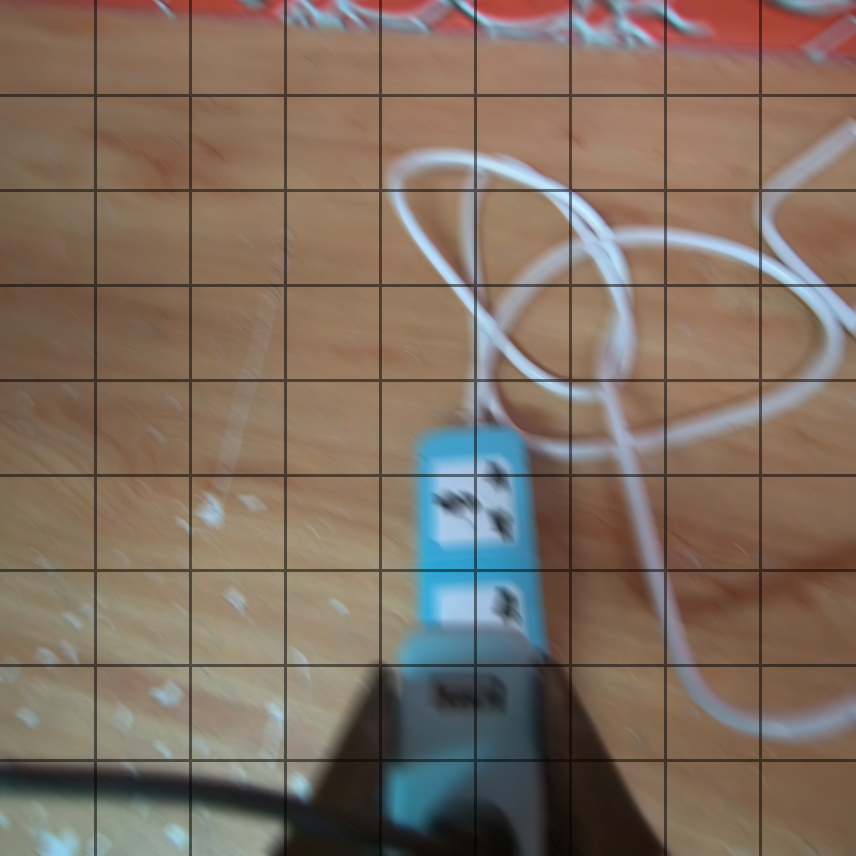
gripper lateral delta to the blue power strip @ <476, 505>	0.2 centimetres to the right
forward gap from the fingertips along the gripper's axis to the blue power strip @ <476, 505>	10.4 centimetres
